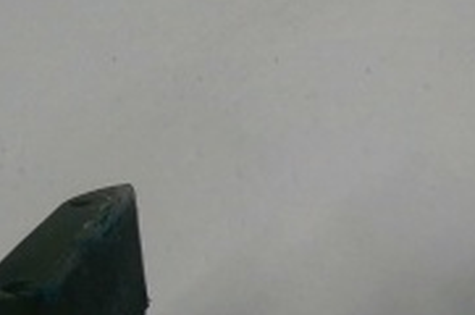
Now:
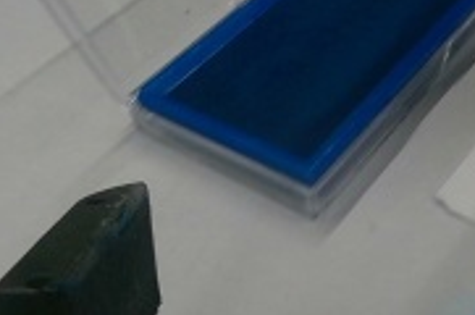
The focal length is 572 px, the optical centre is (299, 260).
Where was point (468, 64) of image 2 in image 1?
out of view
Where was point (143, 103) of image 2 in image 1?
out of view
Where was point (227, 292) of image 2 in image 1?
out of view
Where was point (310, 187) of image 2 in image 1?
out of view
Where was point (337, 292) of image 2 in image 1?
out of view
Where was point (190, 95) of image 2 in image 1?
out of view
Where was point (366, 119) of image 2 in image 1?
out of view
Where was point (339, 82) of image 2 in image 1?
out of view
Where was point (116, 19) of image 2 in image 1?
out of view
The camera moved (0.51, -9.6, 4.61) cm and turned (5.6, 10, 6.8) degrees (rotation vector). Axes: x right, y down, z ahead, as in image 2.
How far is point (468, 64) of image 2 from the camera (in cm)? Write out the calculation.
In image 1: out of view, so can't triangulate
Depth ≈ 22.2 cm
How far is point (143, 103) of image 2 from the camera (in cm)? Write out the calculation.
In image 1: out of view, so can't triangulate
Depth ≈ 20.9 cm
